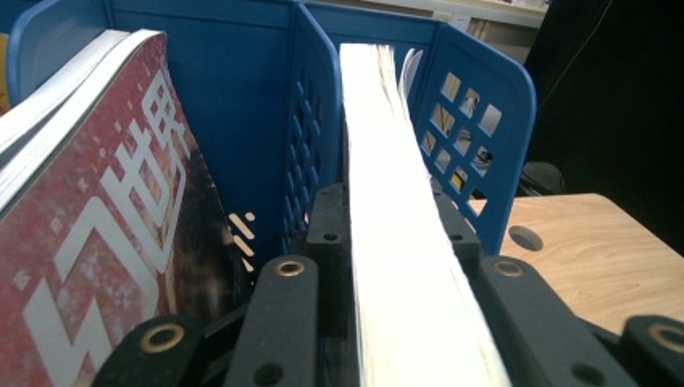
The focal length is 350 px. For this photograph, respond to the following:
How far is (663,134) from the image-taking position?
3.832 ft

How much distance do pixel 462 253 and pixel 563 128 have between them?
1672 mm

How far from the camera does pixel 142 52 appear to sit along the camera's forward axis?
13.2 centimetres

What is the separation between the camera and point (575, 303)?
0.416 metres

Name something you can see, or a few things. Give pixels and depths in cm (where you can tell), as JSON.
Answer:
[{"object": "perforated blue divider", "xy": [312, 137]}, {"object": "red magazine", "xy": [97, 224], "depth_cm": 8.2}]

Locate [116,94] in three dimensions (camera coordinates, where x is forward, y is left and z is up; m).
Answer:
(0.104, 0.068, 0.030)

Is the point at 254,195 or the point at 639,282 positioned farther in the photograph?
the point at 639,282

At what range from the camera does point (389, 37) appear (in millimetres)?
190

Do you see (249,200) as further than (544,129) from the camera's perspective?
No

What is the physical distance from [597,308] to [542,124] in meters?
1.229

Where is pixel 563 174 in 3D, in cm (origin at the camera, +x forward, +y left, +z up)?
(156.5, -99.3, 8.4)

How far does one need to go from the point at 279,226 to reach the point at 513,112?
0.528 ft

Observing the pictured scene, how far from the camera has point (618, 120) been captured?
1314 millimetres

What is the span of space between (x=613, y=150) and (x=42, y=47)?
1.679 m

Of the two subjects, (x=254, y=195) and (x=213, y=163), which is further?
(x=254, y=195)

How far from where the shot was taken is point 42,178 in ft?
0.219

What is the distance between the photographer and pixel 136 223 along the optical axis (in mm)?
100

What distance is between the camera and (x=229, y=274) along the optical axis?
7.90 inches
